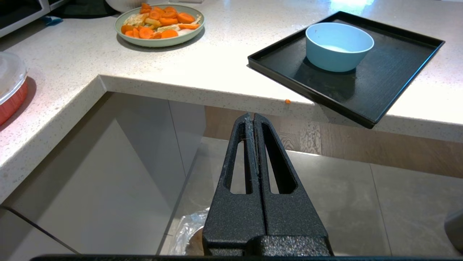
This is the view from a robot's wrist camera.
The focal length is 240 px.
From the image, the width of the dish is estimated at 11.3 cm.
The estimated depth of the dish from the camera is 47.4 cm.
